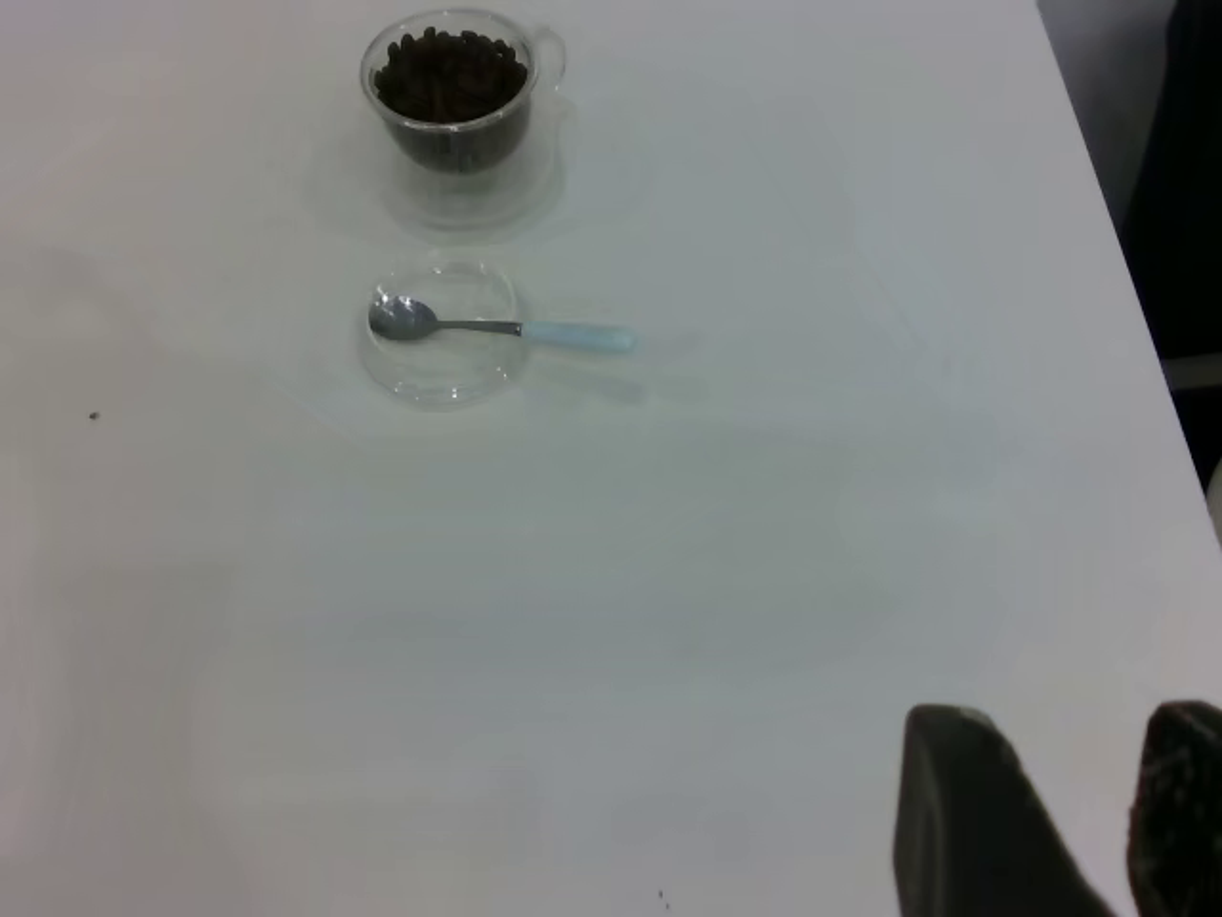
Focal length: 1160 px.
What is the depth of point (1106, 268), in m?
0.590
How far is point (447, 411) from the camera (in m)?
0.559
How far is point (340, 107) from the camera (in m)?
0.669
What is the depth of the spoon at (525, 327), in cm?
57.6
